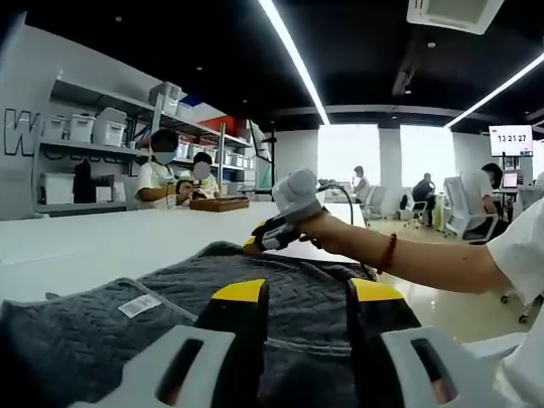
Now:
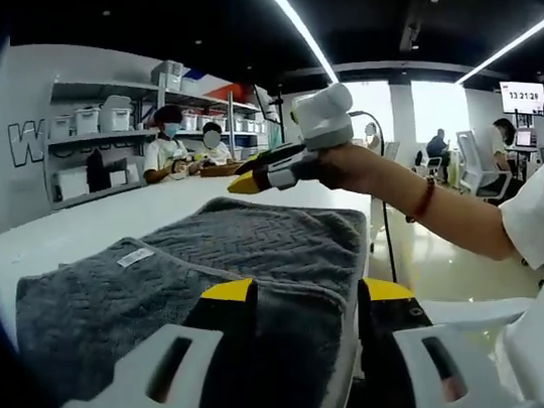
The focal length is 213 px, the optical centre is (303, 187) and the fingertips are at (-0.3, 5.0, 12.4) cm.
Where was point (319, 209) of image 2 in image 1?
[328, 262]
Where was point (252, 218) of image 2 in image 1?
[259, 268]
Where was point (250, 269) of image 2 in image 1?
[278, 329]
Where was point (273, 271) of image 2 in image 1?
[303, 331]
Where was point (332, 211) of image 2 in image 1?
[342, 265]
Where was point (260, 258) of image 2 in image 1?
[284, 317]
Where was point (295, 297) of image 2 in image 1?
[339, 359]
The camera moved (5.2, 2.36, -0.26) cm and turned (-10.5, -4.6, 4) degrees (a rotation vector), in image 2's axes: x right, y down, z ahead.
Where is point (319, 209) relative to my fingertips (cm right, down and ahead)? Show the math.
In image 1: (328, 262)
Lens distortion: small
Without the rotation = (328, 262) rotated by (10.5, 4.6, -4) degrees = (348, 219)
Shift in x = 348 − 319 = 29 px
Pixels from centre = 348 − 303 = 45 px
Depth = (focal length × move right − pixels from centre × move ahead) / shift = (213 × 5.2 − 45 × (-0.26)) / 29 = (1107.6 − (-11.7)) / 29 = 1119.3 / 29 = 38.6 cm
Right of the camera = (x − centre x) × depth / focal length = (319 − 303) × 38.6 / 213 = 2.9 cm
Down from the camera = (y − centre y) × depth / focal length = (209 − 187) × 38.6 / 213 = 4.0 cm
Offset = (right, down, depth) − fingertips = (2.9, 4.0, 38.6) − (-0.3, 5.0, 12.4) = (3.2, -1.0, 26.2) cm
Between the fingers? no
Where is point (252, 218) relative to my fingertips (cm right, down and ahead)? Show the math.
In image 1: (259, 268)
Lens distortion: small
Without the rotation = (259, 268) rotated by (10.5, 4.6, -4) degrees = (282, 227)
Shift in x = 282 − 252 = 30 px
Pixels from centre = 282 − 303 = -21 px
Depth = (focal length × move right − pixels from centre × move ahead) / shift = (213 × 5.2 − (-21) × (-0.26)) / 30 = (1107.6 − 5.46) / 30 = 1102.14 / 30 = 36.7 cm
Right of the camera ≈ -9.1 cm
Down from the camera ≈ 5.5 cm
Offset = (right, down, depth) − fingertips = (-9.1, 5.5, 36.7) − (-0.3, 5.0, 12.4) = (-8.8, 0.5, 24.3) cm
Between the fingers? no
